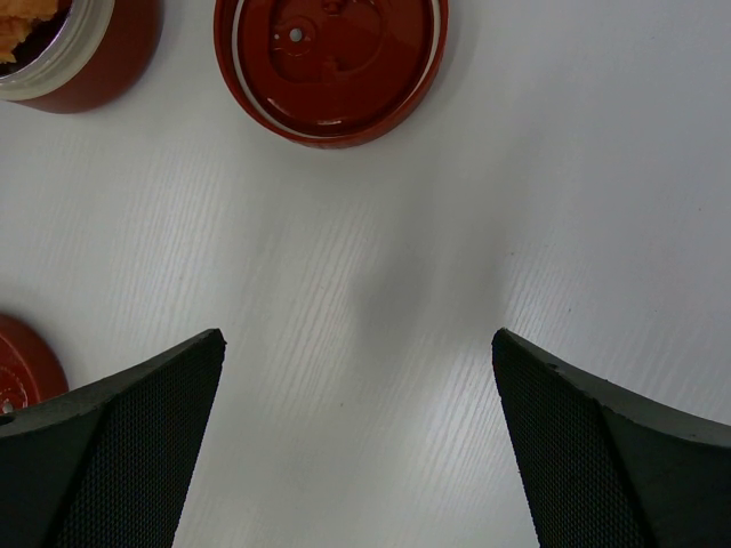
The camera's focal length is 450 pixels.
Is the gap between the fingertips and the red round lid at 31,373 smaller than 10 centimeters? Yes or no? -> No.
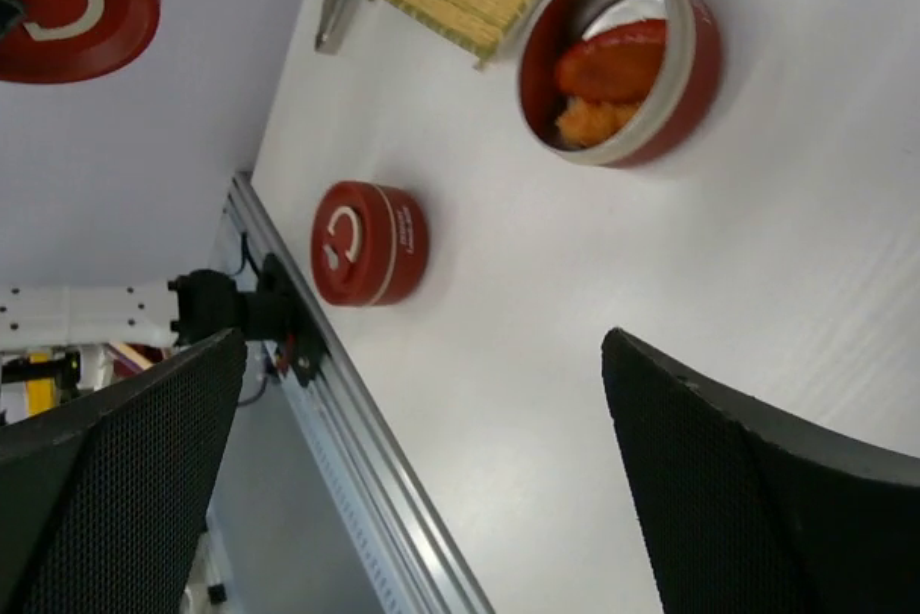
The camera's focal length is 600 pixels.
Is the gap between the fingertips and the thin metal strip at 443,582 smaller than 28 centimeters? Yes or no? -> No.
